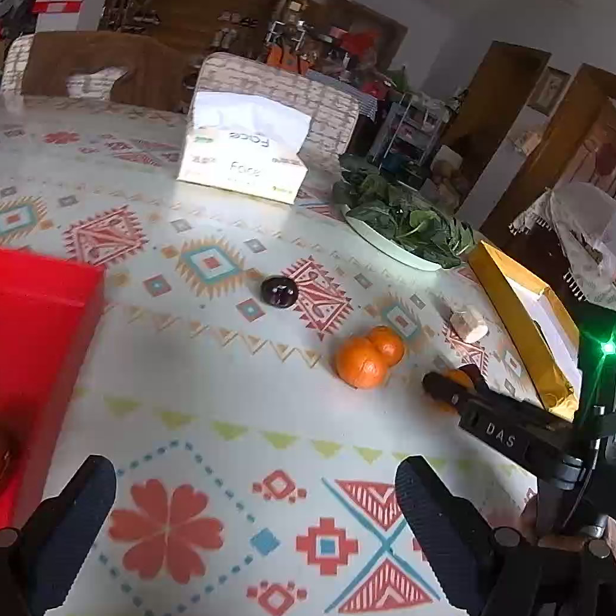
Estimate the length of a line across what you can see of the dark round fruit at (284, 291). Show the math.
Physical span ≈ 2.8 cm
Opposite edges: (260, 291), (298, 291)
Span in pixels = 298 − 260 = 38 px
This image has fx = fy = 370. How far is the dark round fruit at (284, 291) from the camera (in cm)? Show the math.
Distance = focal length × physical span ÷ span in pixels = 370 × 2.8 ÷ 38 = 27.3 cm
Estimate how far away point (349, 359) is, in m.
0.242
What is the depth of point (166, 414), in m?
0.199
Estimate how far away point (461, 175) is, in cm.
285.8
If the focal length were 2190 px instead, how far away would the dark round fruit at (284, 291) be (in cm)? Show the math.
Distance = focal length × physical span ÷ span in pixels = 2190 × 2.8 ÷ 38 = 161.4 cm
